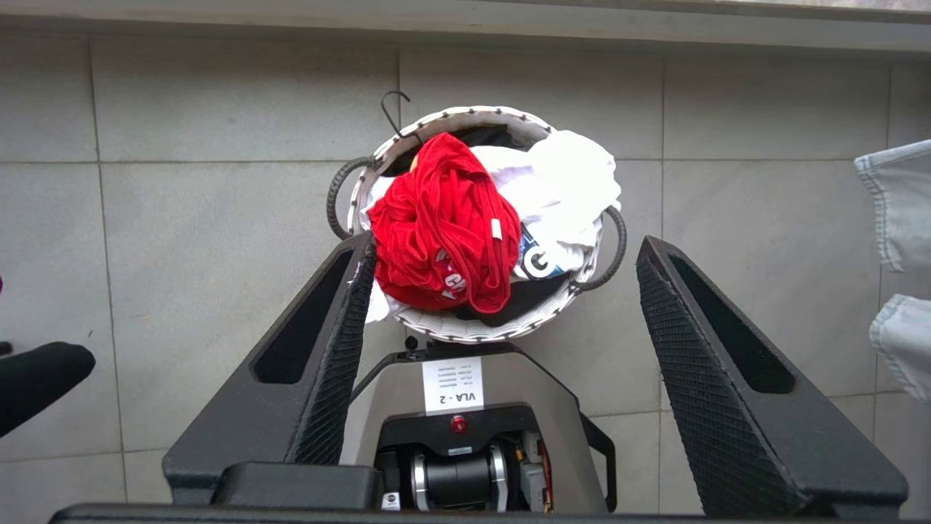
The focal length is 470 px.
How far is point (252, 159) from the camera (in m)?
1.01
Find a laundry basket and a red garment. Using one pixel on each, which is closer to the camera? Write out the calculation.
Laundry basket: pixel (438, 324), depth: about 76.5 cm
Red garment: pixel (444, 266), depth: about 63.9 cm
Comparison: 63.9 < 76.5
Closer to the camera: red garment
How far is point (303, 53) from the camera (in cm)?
100.4
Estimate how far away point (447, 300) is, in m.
0.69
